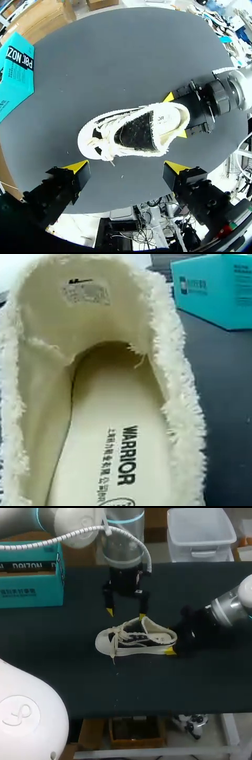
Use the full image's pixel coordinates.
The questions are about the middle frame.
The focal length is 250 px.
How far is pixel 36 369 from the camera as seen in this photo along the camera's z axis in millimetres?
117

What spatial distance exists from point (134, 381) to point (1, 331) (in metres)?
0.08

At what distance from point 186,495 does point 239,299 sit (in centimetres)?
42.7

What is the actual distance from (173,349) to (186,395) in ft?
0.06

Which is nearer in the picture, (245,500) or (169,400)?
(169,400)

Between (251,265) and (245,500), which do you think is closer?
(245,500)

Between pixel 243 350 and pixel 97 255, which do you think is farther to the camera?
pixel 243 350

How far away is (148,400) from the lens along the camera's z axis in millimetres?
132

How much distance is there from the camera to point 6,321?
0.11 meters

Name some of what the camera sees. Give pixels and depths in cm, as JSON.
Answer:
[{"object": "insole", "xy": [109, 475], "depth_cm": 9.7}, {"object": "tongue", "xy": [88, 304], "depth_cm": 13.1}]

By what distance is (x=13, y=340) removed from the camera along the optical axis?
10.4 cm

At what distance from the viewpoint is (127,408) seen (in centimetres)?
13.2

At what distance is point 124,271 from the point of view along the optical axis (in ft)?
0.35

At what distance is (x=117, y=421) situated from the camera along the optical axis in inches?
4.97

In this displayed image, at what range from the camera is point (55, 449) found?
0.370ft

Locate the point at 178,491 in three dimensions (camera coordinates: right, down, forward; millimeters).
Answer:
(15, 31, 64)

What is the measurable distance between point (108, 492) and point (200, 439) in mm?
42

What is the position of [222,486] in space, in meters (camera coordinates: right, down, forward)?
(0.056, 0.057, 0.123)
